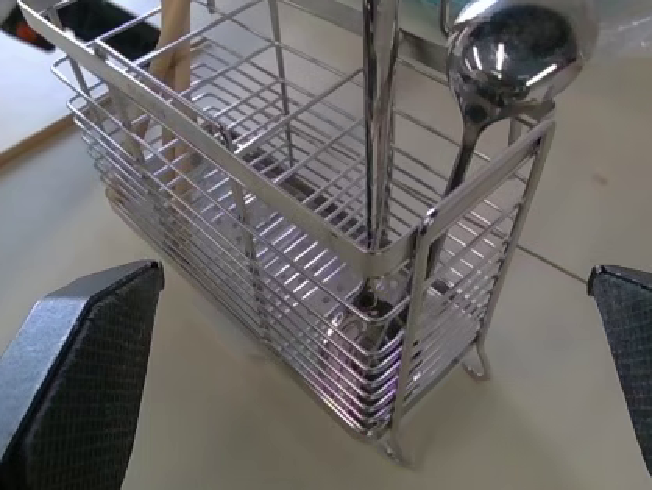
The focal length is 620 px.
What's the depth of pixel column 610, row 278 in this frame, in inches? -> 3.9
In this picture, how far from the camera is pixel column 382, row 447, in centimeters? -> 27.0
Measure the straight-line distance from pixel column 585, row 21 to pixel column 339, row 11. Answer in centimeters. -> 8.4
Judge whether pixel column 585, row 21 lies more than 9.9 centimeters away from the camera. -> Yep.
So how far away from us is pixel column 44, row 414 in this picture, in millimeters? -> 58
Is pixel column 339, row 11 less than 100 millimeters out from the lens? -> Nope.
